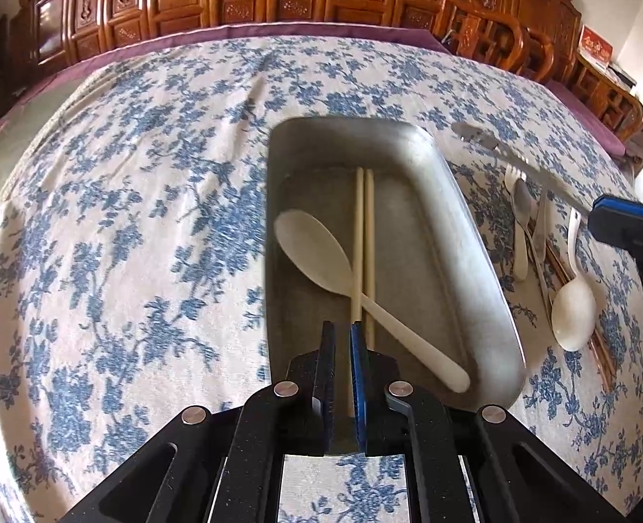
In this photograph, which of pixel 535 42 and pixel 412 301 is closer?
pixel 412 301

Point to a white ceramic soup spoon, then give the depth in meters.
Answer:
(573, 310), 0.173 meters

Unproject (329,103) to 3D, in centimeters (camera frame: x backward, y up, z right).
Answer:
(-31.1, 18.2, 0.7)

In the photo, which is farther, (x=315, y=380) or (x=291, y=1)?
(x=291, y=1)

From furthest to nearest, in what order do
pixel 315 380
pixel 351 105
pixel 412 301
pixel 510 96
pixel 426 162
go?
pixel 510 96
pixel 351 105
pixel 426 162
pixel 412 301
pixel 315 380

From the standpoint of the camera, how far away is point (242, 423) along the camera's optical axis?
2.59 inches

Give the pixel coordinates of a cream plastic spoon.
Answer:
[315, 256]

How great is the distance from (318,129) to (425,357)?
17.4cm

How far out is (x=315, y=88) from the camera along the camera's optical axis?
329mm

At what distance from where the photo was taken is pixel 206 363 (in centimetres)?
16.2

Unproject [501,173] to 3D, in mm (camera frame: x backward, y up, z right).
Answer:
(-275, 97, 196)

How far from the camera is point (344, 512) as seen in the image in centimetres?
12.2

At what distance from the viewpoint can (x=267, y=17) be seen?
0.836 metres

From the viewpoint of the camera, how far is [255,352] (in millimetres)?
169

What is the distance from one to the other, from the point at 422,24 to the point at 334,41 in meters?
0.791

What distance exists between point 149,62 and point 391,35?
0.820 metres

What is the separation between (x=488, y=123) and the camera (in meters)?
0.332

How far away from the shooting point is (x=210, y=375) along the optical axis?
159mm

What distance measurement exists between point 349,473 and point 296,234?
0.476ft
